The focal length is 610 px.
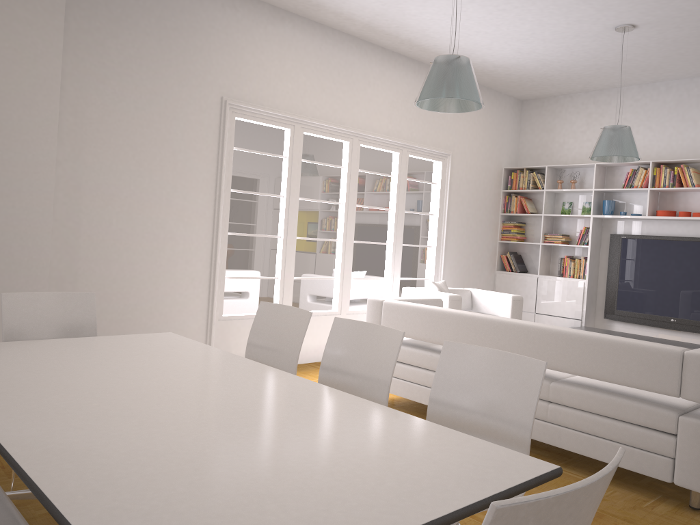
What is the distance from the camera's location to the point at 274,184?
5974mm

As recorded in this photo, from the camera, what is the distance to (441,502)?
143 centimetres

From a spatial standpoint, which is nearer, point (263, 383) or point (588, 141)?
point (263, 383)

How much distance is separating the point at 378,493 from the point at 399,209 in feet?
19.1

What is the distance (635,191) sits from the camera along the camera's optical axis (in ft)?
24.3

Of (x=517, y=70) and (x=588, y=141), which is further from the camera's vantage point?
(x=588, y=141)

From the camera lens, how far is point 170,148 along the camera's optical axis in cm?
516

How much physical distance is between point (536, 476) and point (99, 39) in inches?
178

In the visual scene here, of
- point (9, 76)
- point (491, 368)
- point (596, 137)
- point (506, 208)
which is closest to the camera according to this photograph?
point (491, 368)

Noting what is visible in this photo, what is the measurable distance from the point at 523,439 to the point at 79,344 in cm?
211

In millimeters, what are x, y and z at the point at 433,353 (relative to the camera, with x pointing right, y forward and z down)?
(625, 4521, 775)

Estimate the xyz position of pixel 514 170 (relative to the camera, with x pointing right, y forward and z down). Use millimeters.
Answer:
(2366, 8722, -1140)

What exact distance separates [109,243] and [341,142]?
8.93ft

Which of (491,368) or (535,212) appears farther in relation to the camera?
(535,212)

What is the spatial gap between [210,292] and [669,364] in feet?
12.2

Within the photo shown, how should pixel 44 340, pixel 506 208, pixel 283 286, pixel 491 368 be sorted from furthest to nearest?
pixel 506 208, pixel 283 286, pixel 44 340, pixel 491 368

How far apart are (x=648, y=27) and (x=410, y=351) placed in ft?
12.6

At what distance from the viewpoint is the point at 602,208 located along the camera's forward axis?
7780 millimetres

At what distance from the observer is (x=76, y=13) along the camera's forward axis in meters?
4.59

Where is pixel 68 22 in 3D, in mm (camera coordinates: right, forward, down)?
(-2116, 4548, -1703)

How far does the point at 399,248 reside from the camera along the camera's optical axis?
7.19 metres

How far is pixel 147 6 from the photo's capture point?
495 centimetres

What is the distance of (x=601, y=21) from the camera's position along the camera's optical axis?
5.62m
